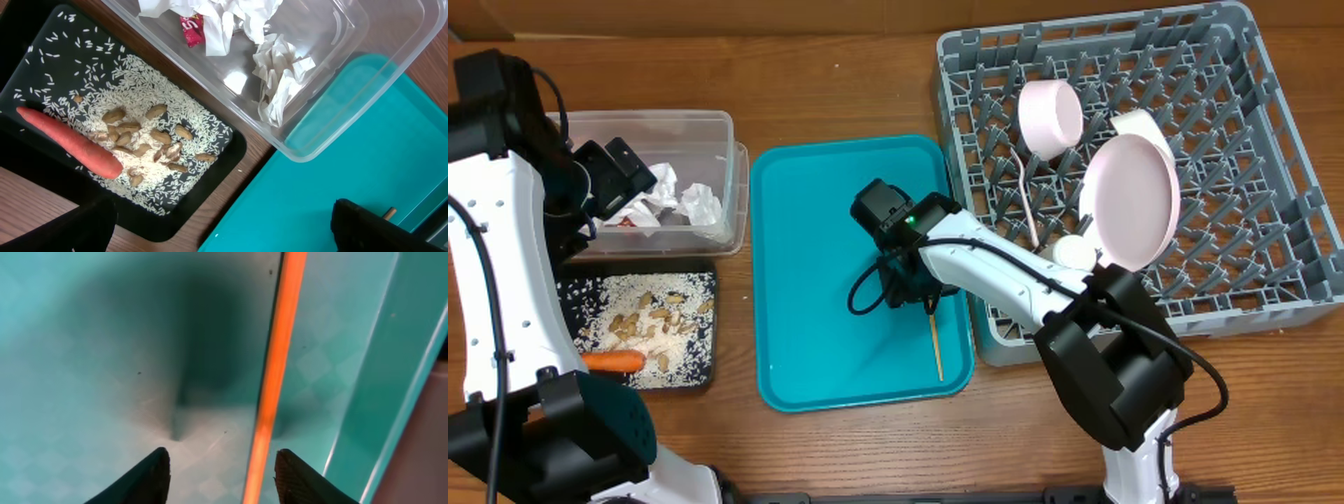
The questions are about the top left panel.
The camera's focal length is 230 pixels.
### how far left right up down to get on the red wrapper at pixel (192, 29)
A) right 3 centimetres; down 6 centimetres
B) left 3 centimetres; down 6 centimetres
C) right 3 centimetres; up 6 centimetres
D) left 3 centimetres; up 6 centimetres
D) left 3 centimetres; up 6 centimetres

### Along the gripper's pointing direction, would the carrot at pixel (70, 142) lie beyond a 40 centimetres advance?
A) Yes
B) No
B) No

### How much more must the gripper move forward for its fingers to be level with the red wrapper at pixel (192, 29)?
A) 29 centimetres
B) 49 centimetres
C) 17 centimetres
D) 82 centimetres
C) 17 centimetres

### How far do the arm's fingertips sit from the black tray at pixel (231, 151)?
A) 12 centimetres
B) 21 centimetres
B) 21 centimetres

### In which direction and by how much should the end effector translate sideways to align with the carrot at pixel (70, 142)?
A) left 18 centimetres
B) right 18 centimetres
A) left 18 centimetres

